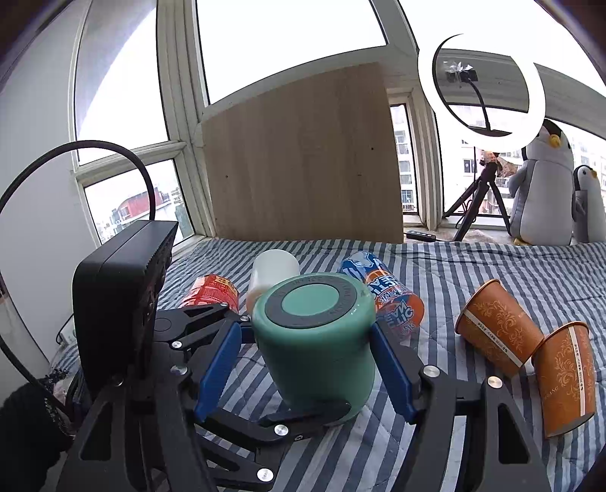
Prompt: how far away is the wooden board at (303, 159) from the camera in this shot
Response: Maybe 50.7cm.

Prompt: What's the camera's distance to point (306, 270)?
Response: Estimated at 42.0cm.

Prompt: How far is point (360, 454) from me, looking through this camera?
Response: Maybe 13.1cm.

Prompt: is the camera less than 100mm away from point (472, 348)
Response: no

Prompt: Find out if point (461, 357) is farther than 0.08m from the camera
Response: yes

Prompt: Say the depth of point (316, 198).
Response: About 52.7cm from the camera.

